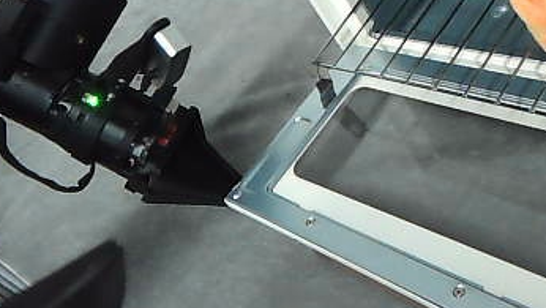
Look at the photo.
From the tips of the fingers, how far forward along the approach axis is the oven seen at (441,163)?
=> 35.1 cm.
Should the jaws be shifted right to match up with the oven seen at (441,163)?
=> Yes.
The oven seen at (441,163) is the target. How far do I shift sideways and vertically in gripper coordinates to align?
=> Right 7.0 cm, then down 16.1 cm.
